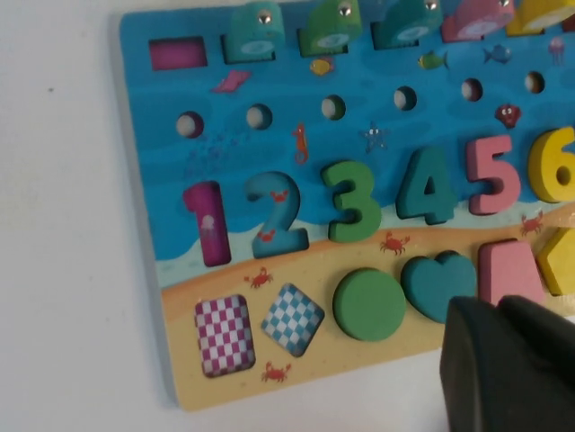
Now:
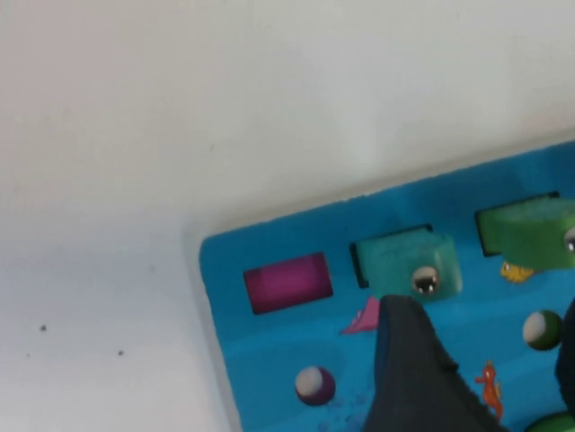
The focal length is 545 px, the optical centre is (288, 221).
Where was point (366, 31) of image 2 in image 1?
out of view
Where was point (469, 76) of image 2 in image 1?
out of view
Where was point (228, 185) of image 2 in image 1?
out of view
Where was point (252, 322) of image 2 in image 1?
[151, 75]
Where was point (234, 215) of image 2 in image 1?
[144, 11]
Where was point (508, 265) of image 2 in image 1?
[315, 64]
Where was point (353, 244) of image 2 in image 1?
[222, 35]
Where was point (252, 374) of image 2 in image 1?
[147, 111]
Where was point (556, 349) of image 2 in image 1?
[340, 121]
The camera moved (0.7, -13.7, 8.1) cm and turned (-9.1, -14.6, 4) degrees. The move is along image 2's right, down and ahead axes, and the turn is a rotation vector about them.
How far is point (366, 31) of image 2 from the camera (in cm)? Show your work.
Match in image 1: out of view, so can't triangulate
Estimated depth ≈ 16.8 cm
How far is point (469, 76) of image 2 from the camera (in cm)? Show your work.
Match in image 1: out of view, so can't triangulate
Estimated depth ≈ 16.8 cm
